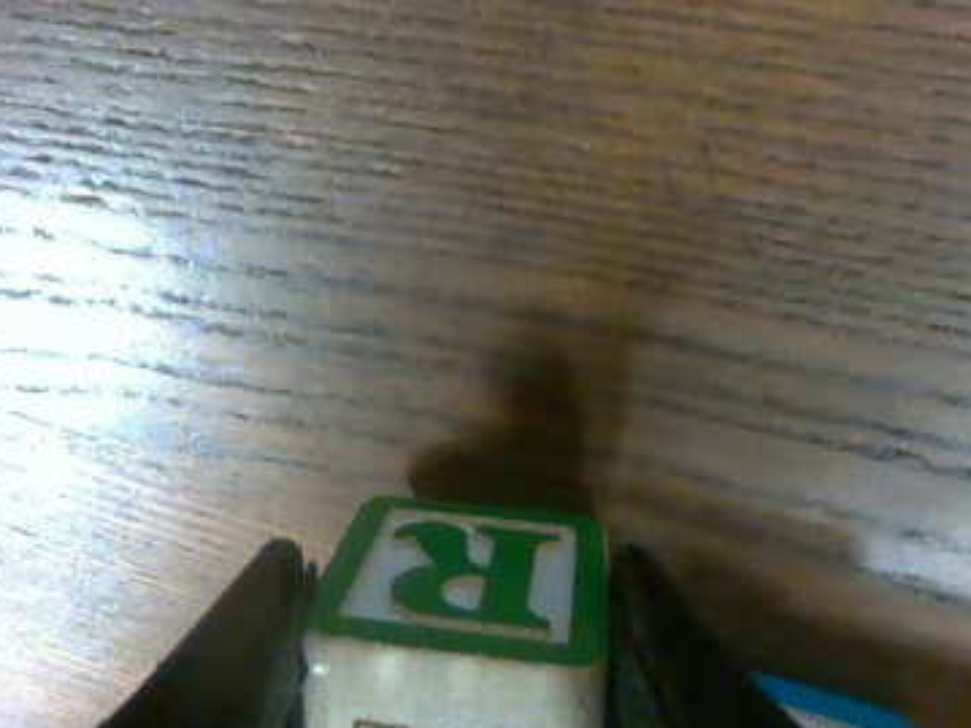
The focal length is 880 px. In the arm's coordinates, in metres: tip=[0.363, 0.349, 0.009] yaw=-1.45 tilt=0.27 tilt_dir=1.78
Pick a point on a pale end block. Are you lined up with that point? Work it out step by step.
Pale end block: pixel (455, 640)
Where the gripper would land: (450, 589)
Gap right in the image ~ 0.005 m
Gap up in the image ~ 0.008 m (as if seen from straight overhead; perspective puts the point's pixel below the landing spot)
Image right, in the arm's axes = (cos(yaw), sin(yaw)) = (cos(-1.45), sin(-1.45)) = (0.121, -0.993)
Image up, in the arm's axes = (-sin(yaw), cos(yaw)) = (0.993, 0.121)
Move = gap right * image right + gap up * image up = 0.005 * (0.121, -0.993) + 0.008 * (0.993, 0.121) = (0.009, -0.004) m
Goal = tip + move = (0.363, 0.349) + (0.009, -0.004) = (0.372, 0.345) m
Length of the move = sqrt(0.009**2 + (-0.004)**2) = 0.010 m
Lined up (within 0.02 m)? 0.010 < 0.02, so yes
